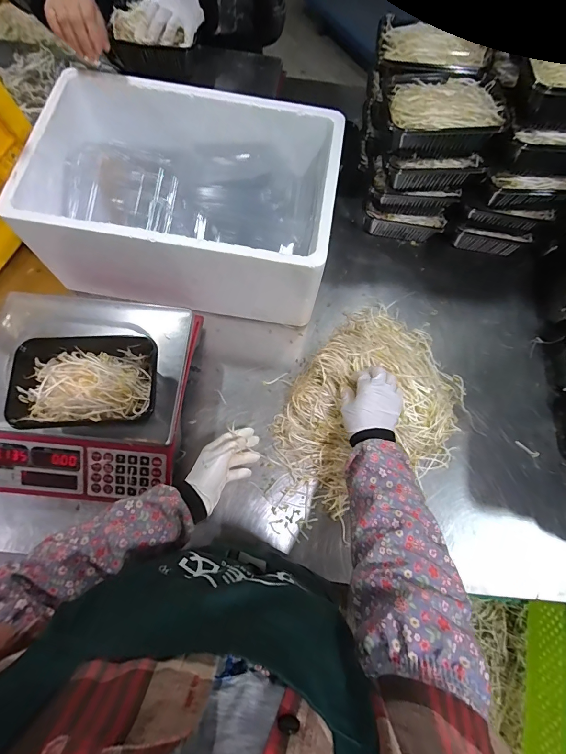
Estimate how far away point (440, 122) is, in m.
0.544
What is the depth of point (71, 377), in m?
0.472
